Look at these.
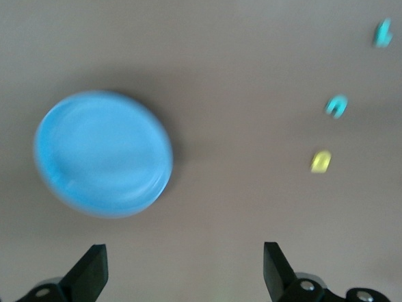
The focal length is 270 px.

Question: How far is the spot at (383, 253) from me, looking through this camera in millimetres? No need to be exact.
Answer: 500 millimeters.

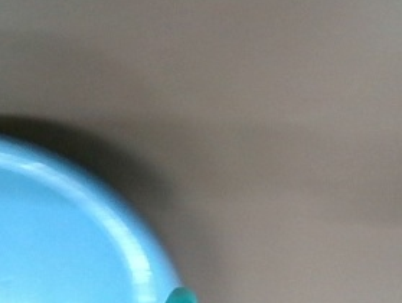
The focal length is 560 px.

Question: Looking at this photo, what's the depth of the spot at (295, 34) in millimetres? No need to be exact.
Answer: 214 millimeters.

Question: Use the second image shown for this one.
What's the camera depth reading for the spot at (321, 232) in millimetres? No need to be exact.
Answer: 258 millimeters.

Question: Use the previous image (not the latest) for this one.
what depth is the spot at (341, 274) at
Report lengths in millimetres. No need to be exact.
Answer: 524 millimeters.

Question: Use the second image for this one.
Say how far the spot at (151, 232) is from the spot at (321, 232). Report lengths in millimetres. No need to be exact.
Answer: 80 millimeters.

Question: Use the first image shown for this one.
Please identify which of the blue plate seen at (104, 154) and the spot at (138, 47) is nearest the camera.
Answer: The spot at (138, 47).

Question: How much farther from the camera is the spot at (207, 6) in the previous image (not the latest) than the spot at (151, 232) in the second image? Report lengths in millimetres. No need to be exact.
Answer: 59 millimeters.

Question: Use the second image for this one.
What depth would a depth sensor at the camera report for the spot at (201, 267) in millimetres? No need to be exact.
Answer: 278 millimeters.

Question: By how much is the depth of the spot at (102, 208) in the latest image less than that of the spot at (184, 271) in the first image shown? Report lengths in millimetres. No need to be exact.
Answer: 269 millimeters.

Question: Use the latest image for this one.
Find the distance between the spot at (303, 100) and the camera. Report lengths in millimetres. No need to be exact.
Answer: 227 millimeters.

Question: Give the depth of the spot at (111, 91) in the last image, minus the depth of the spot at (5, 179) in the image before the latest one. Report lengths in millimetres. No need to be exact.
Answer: -204 millimeters.

